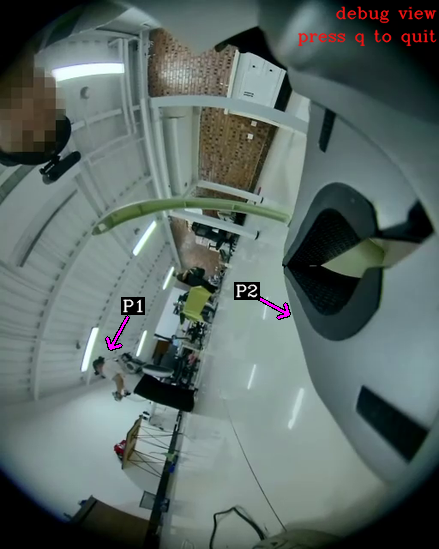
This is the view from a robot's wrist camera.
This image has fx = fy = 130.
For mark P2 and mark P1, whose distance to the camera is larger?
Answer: mark P1
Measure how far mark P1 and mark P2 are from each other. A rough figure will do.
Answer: around 5.3 m
